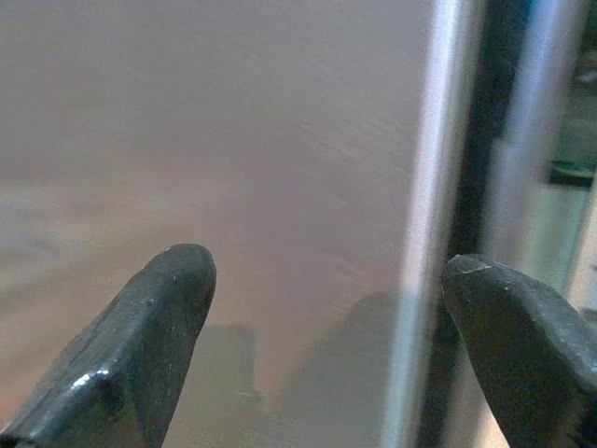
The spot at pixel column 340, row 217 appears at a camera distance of 13.2 centimetres.
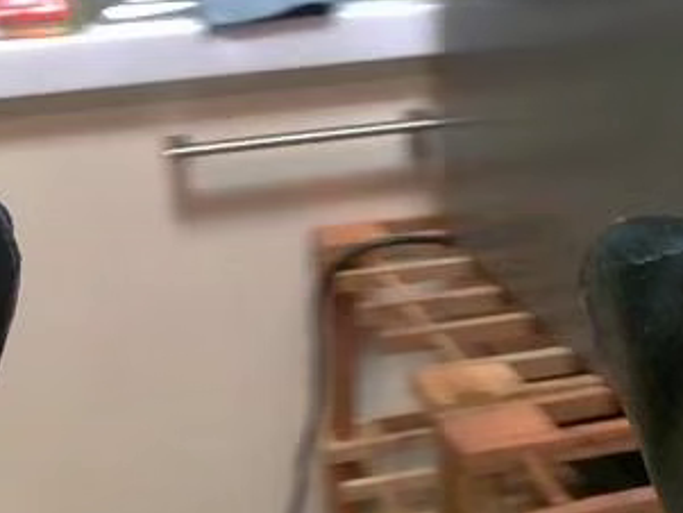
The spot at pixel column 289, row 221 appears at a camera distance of 70.0 centimetres.
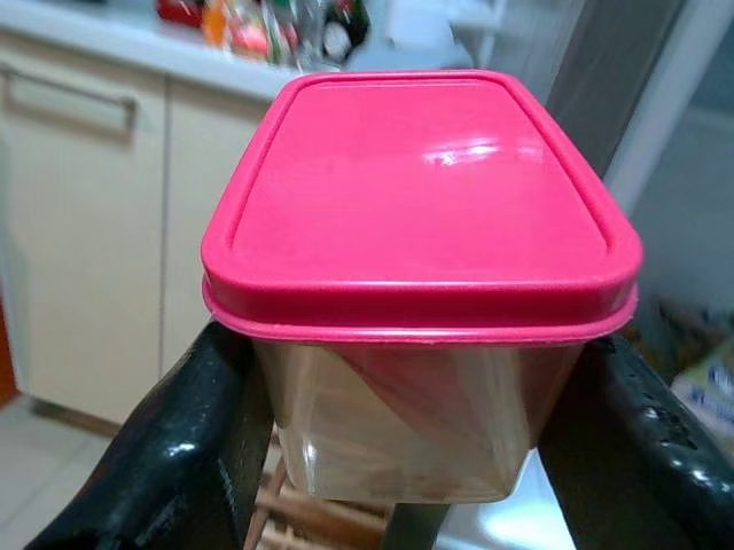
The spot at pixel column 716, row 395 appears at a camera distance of 23.8 centimetres.
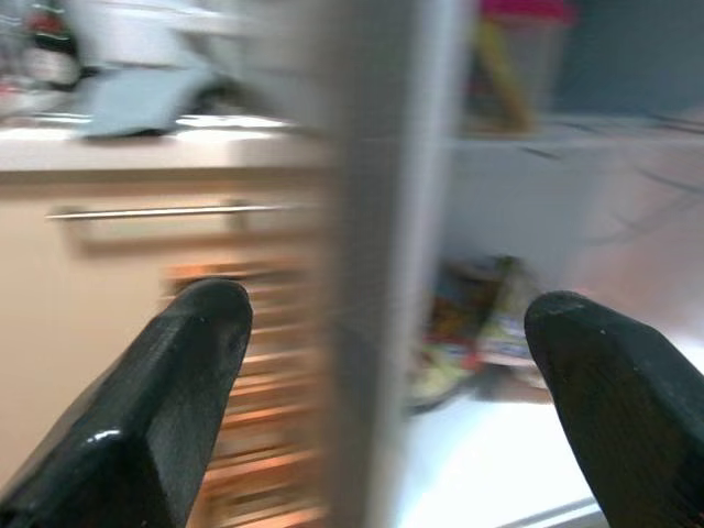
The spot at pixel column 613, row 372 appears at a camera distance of 7.1 centimetres.
